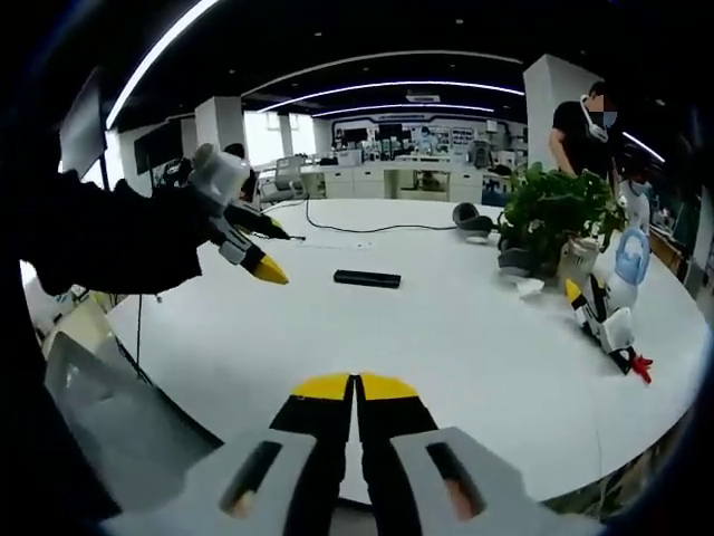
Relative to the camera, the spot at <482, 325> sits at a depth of 359mm.
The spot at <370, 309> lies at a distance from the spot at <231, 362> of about 267mm.
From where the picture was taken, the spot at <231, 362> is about 330mm away.
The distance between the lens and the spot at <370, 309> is 431mm.
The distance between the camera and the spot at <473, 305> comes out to 408mm.
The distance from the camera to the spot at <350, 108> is 4935mm.
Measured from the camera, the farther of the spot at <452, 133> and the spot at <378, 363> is the spot at <452, 133>.
